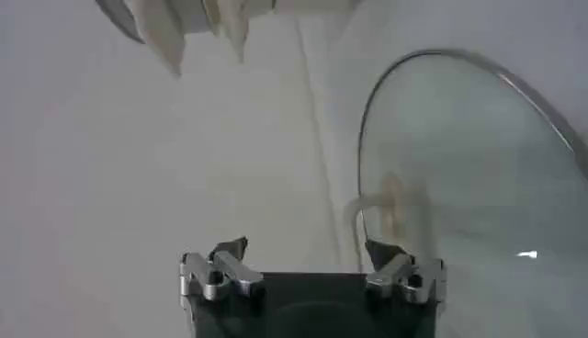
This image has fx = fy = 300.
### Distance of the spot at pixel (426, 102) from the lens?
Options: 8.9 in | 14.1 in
8.9 in

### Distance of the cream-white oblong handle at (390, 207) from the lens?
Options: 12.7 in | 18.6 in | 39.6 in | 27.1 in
12.7 in

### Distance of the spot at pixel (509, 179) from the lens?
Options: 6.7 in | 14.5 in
6.7 in

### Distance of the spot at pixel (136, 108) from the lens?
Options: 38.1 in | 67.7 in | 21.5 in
21.5 in

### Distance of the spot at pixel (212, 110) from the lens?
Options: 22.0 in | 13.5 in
22.0 in

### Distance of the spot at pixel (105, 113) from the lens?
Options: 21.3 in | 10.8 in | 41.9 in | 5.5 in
21.3 in

